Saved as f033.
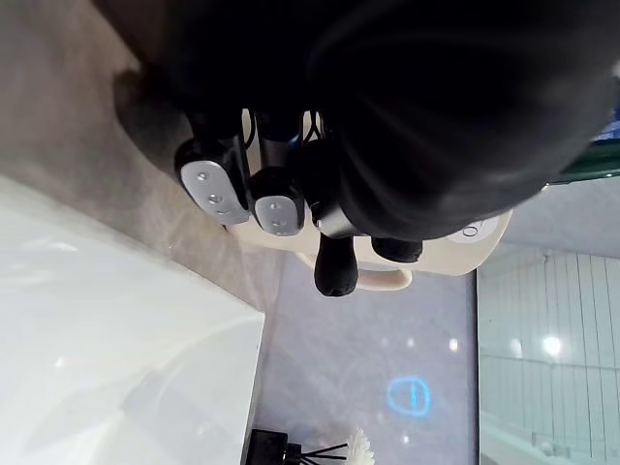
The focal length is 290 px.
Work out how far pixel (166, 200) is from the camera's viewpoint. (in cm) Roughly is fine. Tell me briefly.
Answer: Approximately 13 centimeters.
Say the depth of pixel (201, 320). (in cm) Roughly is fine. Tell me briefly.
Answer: Its depth is about 24 centimeters.
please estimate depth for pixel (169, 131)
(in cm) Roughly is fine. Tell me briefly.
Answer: I'd say 12 centimeters.
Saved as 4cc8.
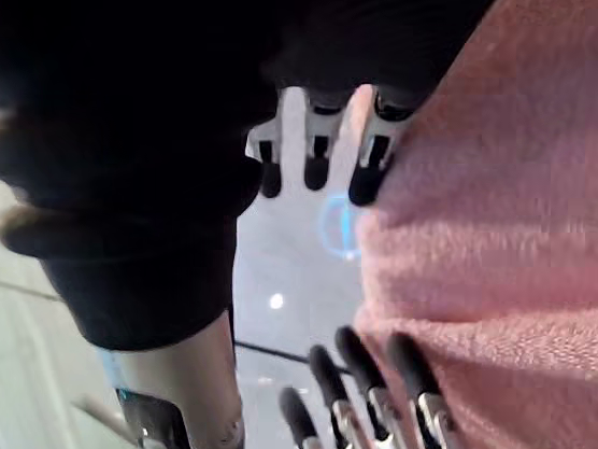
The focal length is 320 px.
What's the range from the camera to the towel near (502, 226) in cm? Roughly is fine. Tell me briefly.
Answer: Approximately 13 centimeters.
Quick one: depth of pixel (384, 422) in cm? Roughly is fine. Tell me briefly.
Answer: I'd say 13 centimeters.
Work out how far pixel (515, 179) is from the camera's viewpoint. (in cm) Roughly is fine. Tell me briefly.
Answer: 12 centimeters.
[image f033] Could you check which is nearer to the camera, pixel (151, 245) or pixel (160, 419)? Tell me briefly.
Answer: Pixel (151, 245) is closest.
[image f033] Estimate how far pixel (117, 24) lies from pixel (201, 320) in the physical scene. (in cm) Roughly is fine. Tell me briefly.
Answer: Around 20 centimeters, point to point.
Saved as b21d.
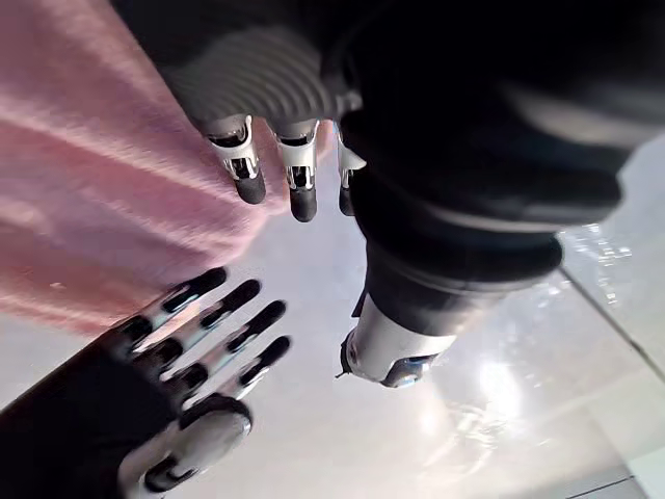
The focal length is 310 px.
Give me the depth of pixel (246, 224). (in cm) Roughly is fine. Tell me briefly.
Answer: Roughly 20 centimeters from the viewpoint.
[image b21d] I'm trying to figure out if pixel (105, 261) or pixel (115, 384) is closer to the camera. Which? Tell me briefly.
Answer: Going with pixel (115, 384).
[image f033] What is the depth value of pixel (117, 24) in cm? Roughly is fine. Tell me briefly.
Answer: It's roughly 8 centimeters from the lens.
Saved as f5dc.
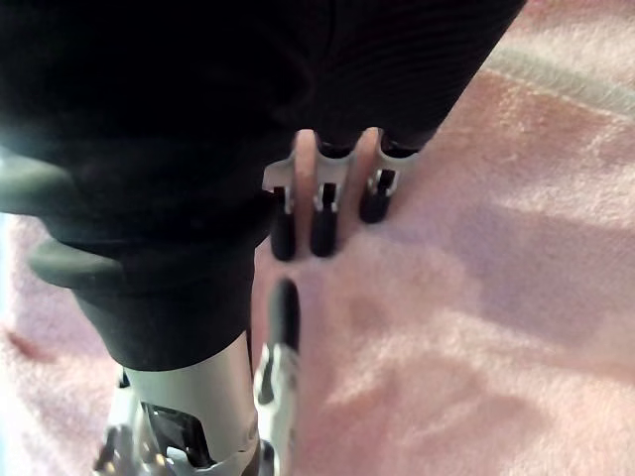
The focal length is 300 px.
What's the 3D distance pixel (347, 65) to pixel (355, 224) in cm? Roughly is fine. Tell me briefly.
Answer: ~11 centimeters
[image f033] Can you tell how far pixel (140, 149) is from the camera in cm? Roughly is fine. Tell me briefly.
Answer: The camera is 11 centimeters from pixel (140, 149).
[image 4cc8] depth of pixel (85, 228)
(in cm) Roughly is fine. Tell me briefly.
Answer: Approximately 5 centimeters.
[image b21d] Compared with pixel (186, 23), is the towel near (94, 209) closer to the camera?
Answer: No.
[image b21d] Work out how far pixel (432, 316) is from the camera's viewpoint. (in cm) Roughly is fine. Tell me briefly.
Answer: Close to 8 centimeters.
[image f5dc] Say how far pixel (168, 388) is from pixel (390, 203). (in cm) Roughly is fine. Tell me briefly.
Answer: Best guess: 13 centimeters.
